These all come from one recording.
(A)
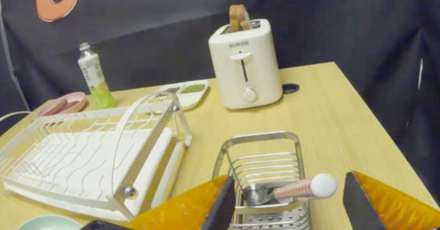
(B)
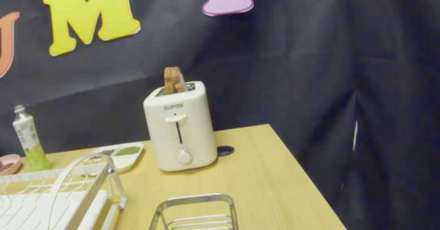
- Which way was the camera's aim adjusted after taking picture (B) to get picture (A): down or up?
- down
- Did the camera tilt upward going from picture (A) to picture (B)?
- yes
